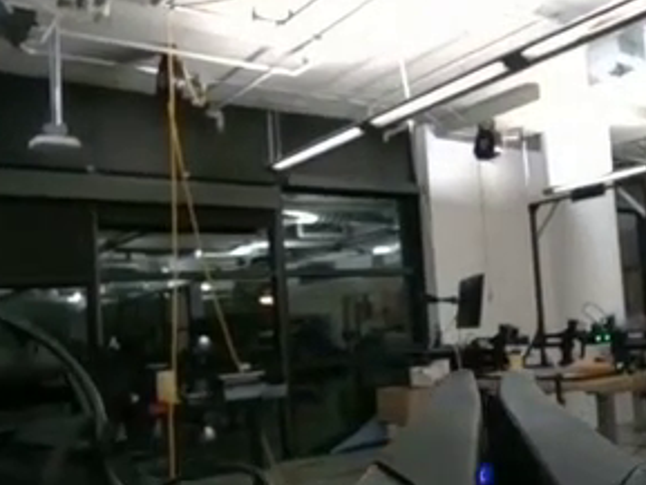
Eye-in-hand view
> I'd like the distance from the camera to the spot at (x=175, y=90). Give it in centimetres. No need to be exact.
528
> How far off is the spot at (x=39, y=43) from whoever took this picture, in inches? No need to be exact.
173
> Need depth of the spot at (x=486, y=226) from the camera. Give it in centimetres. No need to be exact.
561
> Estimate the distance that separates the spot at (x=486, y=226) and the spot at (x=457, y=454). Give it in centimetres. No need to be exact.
568
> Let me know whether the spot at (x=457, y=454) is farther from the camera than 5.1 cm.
Yep.
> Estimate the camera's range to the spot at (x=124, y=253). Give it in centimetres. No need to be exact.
524
